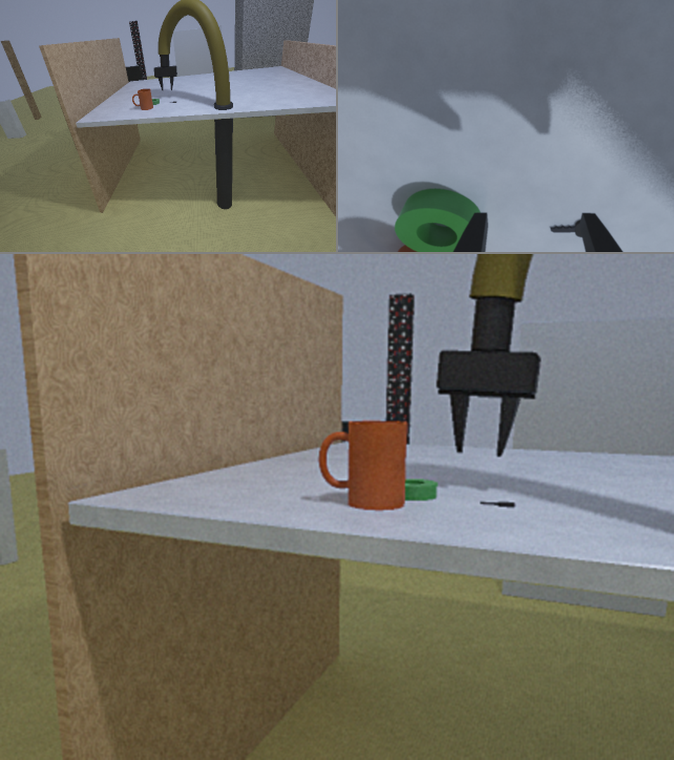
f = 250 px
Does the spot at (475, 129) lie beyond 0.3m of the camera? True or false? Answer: false
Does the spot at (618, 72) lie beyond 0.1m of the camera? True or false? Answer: true
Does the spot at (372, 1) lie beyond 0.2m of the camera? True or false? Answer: false
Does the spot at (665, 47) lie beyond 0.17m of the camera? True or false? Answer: false
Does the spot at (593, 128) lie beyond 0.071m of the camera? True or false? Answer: true
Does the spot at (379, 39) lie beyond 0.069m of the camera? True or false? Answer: true
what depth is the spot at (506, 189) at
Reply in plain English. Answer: 0.19m.
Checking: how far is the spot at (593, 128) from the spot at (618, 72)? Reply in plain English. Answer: Around 0.04m.
